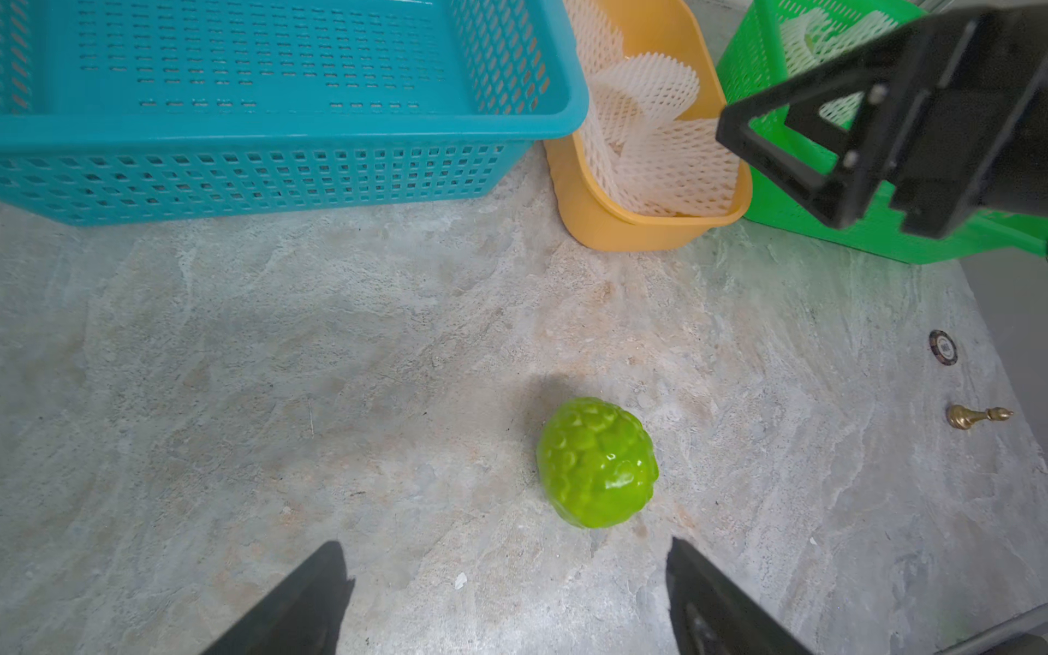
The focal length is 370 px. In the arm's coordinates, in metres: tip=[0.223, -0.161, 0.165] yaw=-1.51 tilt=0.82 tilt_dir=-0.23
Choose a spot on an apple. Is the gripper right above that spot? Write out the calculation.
Apple: pixel (596, 462)
Spot straight below the gripper: (441, 502)
Gap right in the picture ≈ 0.077 m
Gap up in the picture ≈ 0.021 m
Picture right, in the arm's axes = (cos(yaw), sin(yaw)) = (cos(-1.51), sin(-1.51)) = (0.061, -0.998)
Picture up, in the arm's axes = (-sin(yaw), cos(yaw)) = (0.998, 0.061)
Move = gap right × picture right + gap up × picture up = 0.077 × (0.061, -0.998) + 0.021 × (0.998, 0.061) = (0.026, -0.076) m
Goal = tip + move = (0.223, -0.161) + (0.026, -0.076) = (0.249, -0.237) m
Length of the move = √(0.026² + (-0.076)²) = 0.080 m
Lined up (within 0.02 m)? 0.080 ≥ 0.02, so no
